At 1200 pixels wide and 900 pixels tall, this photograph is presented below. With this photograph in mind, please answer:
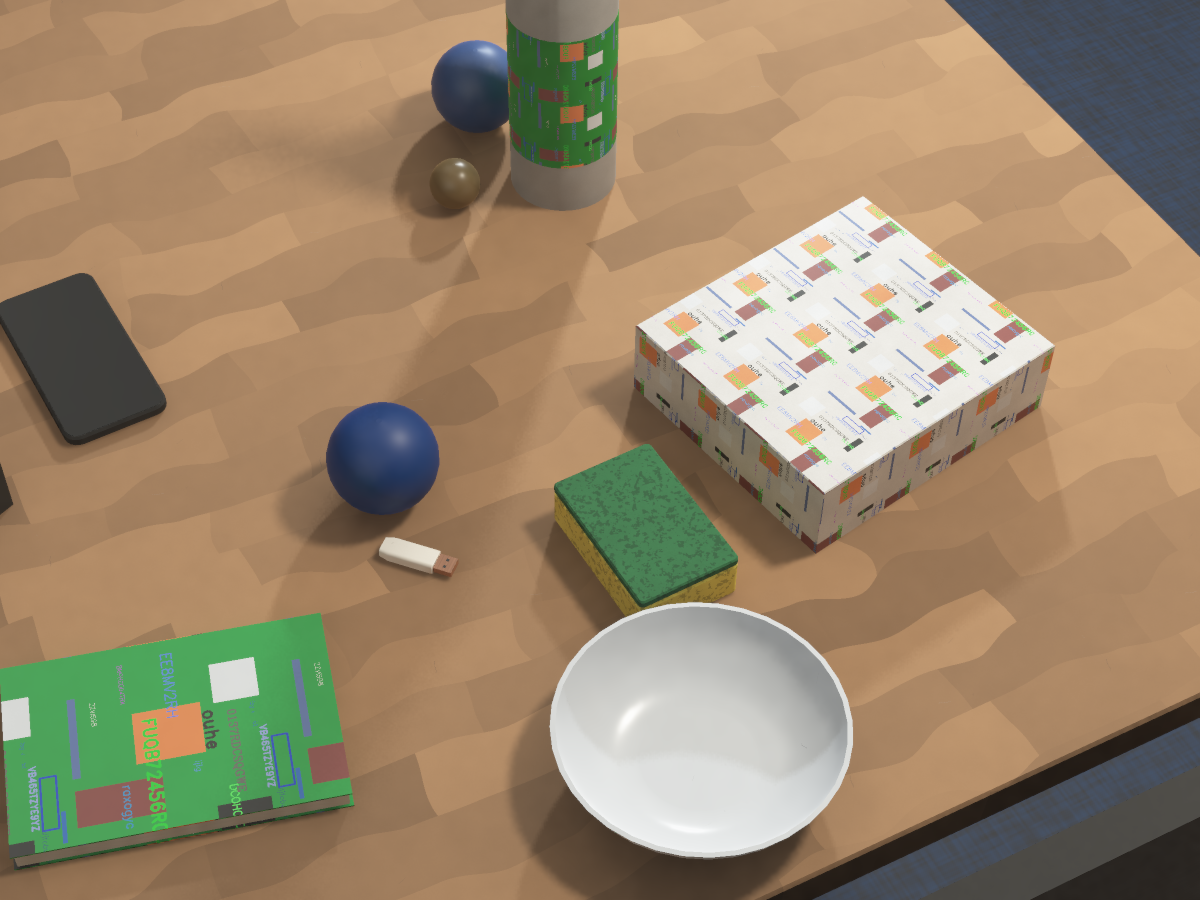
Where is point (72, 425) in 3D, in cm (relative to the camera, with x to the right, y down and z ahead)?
(-33.9, -1.6, 136.9)

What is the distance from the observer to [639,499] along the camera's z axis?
1.299m

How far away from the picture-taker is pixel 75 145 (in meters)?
1.559

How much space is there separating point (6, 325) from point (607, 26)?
17.66 inches

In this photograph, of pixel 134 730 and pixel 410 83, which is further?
pixel 410 83

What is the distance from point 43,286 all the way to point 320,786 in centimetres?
45.7

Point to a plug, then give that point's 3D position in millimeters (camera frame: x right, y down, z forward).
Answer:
(417, 557), at (-111, 66, 1300)

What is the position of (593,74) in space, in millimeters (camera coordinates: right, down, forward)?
(-4, -252, 1432)

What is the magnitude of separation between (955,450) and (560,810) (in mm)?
357

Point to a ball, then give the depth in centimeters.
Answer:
[454, 183], 149.0 centimeters

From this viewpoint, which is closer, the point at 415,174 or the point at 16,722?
the point at 16,722

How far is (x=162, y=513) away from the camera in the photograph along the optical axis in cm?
133.2

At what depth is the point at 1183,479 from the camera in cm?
135.7

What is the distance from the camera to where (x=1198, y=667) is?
4.139 ft

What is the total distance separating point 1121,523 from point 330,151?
627 millimetres

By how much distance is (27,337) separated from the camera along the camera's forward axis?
142.0 centimetres

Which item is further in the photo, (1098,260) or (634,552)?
(1098,260)

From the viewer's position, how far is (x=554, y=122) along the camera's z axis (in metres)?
1.456

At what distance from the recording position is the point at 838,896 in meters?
2.115
